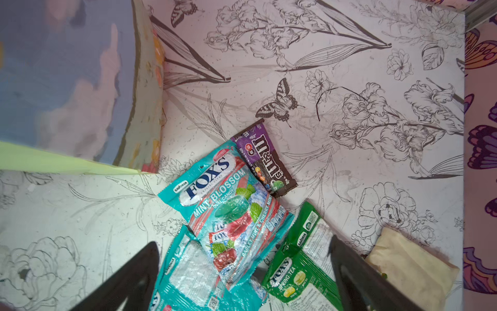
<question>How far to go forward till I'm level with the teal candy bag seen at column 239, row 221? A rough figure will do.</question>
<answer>Approximately 0.13m.</answer>
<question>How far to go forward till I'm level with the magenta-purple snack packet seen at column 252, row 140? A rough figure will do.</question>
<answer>Approximately 0.20m.</answer>
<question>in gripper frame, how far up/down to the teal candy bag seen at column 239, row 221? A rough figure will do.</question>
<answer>Down: 0.11m.</answer>
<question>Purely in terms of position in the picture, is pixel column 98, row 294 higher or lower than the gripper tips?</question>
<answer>Lower.</answer>
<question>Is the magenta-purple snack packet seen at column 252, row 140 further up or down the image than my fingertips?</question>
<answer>Up.</answer>
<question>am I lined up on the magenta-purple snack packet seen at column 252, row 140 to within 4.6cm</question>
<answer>Yes.</answer>
